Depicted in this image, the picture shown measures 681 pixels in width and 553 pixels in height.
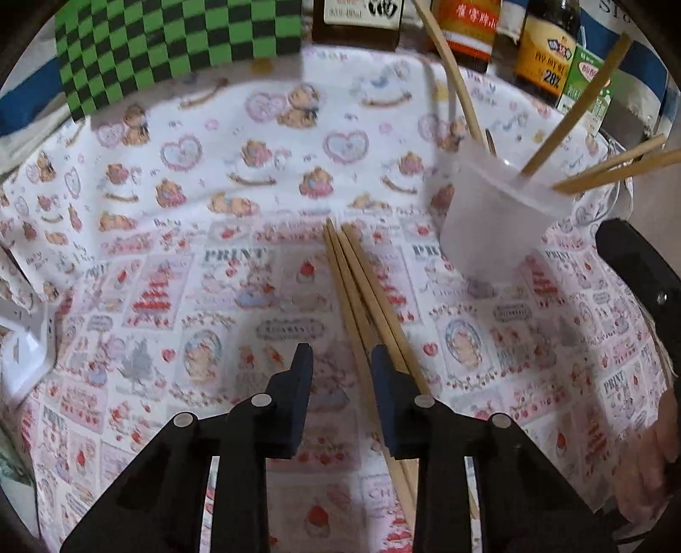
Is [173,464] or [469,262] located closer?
[173,464]

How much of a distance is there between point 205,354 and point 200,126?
0.16m

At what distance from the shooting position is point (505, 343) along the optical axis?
0.534 ft

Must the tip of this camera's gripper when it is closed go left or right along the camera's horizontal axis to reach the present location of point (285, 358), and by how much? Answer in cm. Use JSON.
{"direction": "left", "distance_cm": 3.2}

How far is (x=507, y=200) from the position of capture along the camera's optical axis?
0.427 feet

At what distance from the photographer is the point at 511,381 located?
5.70 inches

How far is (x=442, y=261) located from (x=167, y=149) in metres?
0.24

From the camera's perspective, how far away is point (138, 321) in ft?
0.51

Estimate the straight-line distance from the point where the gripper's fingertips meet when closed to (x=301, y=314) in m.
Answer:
0.05

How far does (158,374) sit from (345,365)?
0.12 m

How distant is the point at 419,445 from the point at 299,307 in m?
0.13

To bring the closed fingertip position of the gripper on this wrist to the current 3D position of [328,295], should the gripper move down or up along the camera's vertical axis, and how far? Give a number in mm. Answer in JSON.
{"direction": "up", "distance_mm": 27}

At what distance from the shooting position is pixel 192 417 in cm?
6.2

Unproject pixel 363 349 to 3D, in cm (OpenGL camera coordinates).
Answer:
(1.5, -4.1, -15.8)

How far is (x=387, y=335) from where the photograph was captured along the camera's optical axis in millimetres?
161

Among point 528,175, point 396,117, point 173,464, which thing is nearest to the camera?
point 173,464

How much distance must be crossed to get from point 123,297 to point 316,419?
0.611 feet

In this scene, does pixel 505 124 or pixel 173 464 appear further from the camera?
pixel 505 124

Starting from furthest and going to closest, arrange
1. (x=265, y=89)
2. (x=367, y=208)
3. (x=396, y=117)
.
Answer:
(x=367, y=208) > (x=396, y=117) > (x=265, y=89)

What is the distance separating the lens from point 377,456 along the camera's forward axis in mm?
119

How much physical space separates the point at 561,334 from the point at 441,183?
184mm

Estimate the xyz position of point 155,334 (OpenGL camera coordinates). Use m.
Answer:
(-0.133, -0.036, -0.152)

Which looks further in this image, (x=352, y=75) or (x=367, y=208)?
(x=367, y=208)

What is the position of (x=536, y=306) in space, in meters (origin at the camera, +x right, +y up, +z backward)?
(0.176, -0.020, -0.184)

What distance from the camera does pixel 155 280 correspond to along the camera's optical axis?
180 millimetres

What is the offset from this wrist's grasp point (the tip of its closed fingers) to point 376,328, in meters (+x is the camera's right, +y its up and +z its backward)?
(0.024, 0.006, -0.036)

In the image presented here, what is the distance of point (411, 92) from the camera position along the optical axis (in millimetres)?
151
